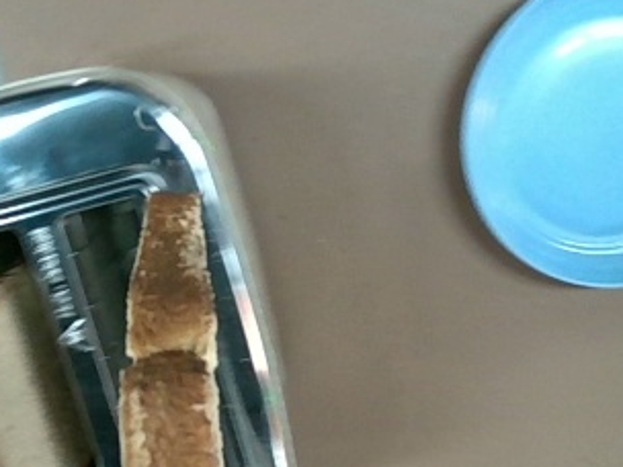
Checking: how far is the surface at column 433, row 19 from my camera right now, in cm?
49.9 centimeters
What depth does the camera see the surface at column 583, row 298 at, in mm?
544 millimeters
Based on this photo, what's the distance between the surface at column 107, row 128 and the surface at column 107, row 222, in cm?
4.3 centimeters
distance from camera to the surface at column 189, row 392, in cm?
13.2 centimeters
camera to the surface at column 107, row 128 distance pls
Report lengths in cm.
31.5 centimeters
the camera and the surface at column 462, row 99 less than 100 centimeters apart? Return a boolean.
true
